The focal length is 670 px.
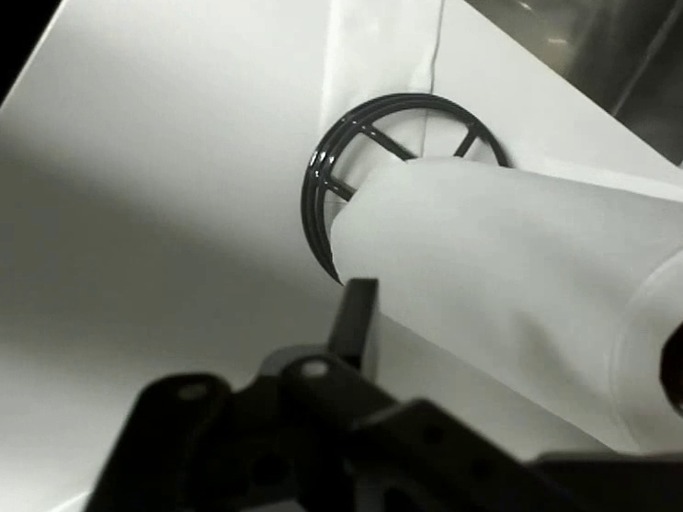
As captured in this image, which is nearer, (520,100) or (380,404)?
(380,404)

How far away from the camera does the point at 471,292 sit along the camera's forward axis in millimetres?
309

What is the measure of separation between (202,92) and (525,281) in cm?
28.4

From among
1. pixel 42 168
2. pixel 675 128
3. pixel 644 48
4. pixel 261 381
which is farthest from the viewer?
pixel 644 48

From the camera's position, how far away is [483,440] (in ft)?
0.29

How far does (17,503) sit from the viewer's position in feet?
1.69

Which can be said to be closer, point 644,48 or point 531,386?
point 531,386

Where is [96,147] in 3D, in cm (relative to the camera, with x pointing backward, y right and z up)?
(-46.2, -15.7, 7.1)

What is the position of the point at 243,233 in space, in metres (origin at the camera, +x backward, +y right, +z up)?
(-0.500, -0.069, 0.017)

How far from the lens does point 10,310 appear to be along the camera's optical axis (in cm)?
47.7

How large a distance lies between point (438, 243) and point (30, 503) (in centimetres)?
36.5

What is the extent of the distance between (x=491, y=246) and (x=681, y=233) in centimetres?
9.3

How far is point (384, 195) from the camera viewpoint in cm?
42.0

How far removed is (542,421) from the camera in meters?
0.61

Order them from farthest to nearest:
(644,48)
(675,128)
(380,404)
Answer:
(644,48), (675,128), (380,404)

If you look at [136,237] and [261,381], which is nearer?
[261,381]

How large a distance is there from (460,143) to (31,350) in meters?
0.34

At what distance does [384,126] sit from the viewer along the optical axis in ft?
1.63

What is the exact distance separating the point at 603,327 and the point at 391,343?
1.081 feet

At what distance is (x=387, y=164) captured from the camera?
506 millimetres

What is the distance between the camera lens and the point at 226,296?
0.51 m

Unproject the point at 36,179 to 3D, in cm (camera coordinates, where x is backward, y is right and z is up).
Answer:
(-45.9, -19.2, 4.9)

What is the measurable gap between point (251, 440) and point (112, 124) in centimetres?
38.8
